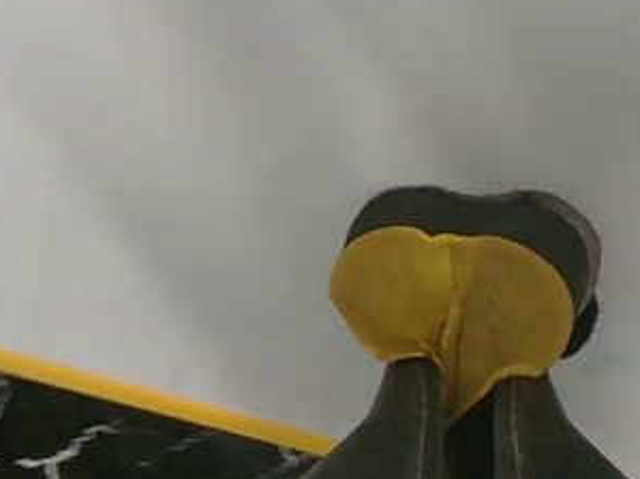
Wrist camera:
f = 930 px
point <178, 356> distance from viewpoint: 23.5 centimeters
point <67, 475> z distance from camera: 25.4 centimeters
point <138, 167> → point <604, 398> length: 12.1 centimeters
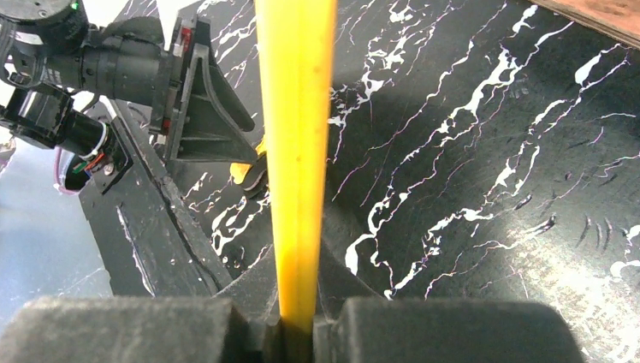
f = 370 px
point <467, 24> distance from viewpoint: 35.1 centimeters
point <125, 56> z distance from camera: 29.0 centimeters
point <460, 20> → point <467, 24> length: 0.8 centimeters
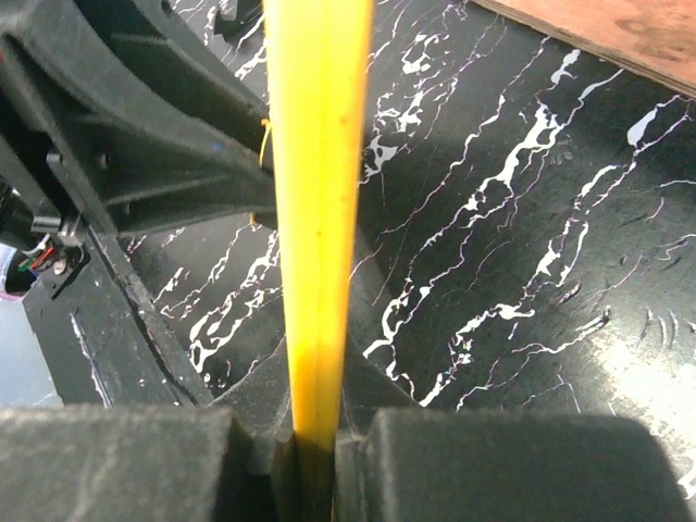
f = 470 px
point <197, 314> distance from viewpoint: 41.9 centimeters
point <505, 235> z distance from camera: 31.5 centimeters
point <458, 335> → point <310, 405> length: 24.7 centimeters
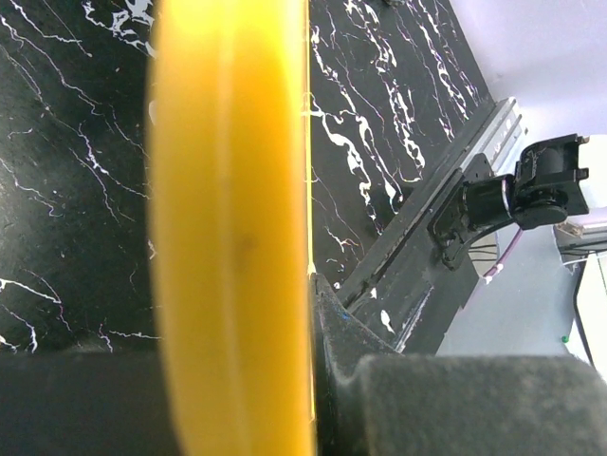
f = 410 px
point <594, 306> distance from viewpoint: 83.2 centimeters
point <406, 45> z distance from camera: 52.3 centimeters
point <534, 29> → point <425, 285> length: 46.1 centimeters
